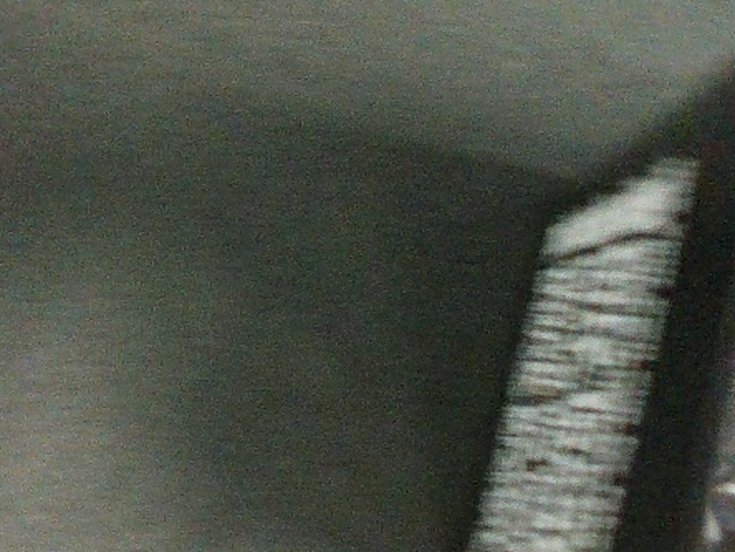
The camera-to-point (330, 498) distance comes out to 21 centimeters.
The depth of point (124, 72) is 21 centimeters.
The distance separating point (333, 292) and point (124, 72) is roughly 6 centimeters.
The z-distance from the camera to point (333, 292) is 21 centimeters.
